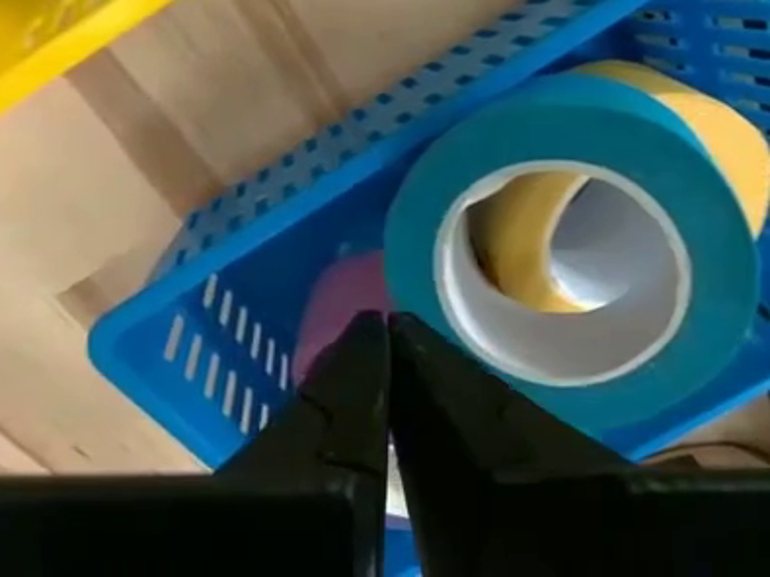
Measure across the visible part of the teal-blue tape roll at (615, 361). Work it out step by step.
True span ≈ 7.0 cm
Edges: (437, 141), (738, 349)
Span in the image = √((738 − 437)² + (349 − 141)²) = 366 px
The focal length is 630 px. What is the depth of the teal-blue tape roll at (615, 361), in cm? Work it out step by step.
Depth = focal length × true span / span in the image = 630 × 7.0 / 366 = 12.0 cm
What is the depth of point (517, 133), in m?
0.110
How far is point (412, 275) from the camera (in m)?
0.124
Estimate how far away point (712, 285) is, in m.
0.115
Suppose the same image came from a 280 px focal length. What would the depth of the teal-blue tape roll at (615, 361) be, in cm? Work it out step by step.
Depth = focal length × true span / span in the image = 280 × 7.0 / 366 = 5.4 cm
